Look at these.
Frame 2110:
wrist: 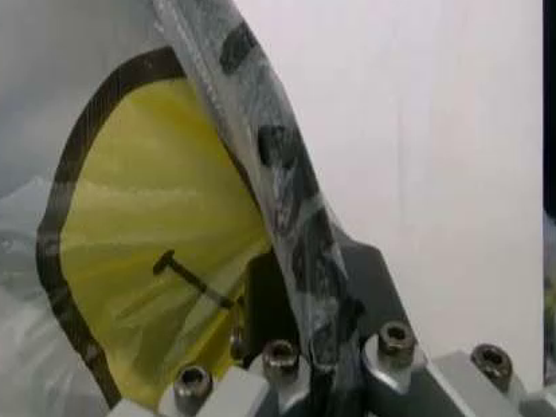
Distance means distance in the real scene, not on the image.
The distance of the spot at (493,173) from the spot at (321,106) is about 15.2 cm.
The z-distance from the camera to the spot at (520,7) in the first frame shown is 34.8 cm.
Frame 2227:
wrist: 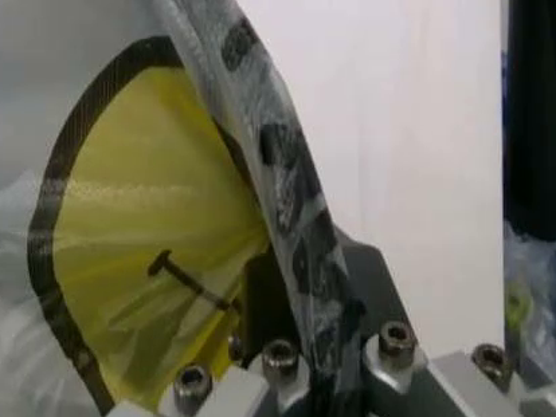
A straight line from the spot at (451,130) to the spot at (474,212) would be 6.0 cm long.
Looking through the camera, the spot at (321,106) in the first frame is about 34.8 cm away.
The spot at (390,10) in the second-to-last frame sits 33.9 cm from the camera.
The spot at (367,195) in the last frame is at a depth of 36.7 cm.
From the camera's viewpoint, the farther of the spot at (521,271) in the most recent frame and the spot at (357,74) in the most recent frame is the spot at (521,271) in the most recent frame.
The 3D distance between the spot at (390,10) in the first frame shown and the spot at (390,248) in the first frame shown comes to 14.3 cm.
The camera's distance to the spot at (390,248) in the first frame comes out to 37.7 cm.
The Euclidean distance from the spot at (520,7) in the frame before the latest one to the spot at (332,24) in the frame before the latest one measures 14.6 cm.
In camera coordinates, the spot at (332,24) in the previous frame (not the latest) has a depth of 33.7 cm.
